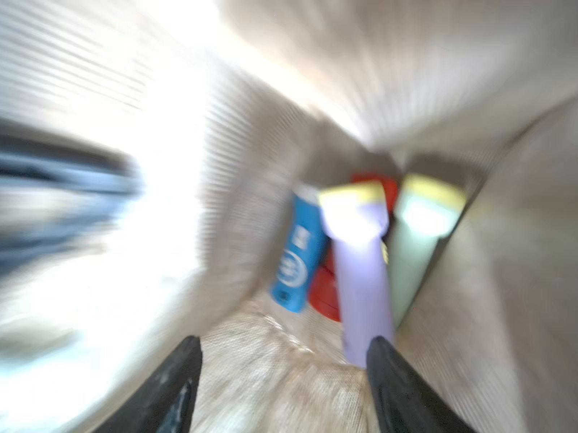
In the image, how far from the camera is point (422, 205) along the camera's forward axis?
0.584ft

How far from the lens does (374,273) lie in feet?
0.550

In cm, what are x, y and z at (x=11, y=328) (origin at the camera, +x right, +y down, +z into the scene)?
(-10.1, 3.8, 8.8)

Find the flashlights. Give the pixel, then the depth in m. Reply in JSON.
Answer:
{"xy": [359, 270], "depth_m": 0.167}

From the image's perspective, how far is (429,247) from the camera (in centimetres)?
18.8

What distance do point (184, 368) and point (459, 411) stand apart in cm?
13.4

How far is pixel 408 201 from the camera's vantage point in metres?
0.184

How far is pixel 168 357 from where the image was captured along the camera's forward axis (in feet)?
0.265

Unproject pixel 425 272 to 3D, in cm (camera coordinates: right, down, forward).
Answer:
(11.0, 4.2, 19.7)

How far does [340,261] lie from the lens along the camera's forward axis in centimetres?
17.3

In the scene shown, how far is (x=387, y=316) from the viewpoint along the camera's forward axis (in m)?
0.169

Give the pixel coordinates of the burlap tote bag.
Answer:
(439, 93)

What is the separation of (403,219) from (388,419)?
0.138 metres

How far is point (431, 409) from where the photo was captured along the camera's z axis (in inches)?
2.41
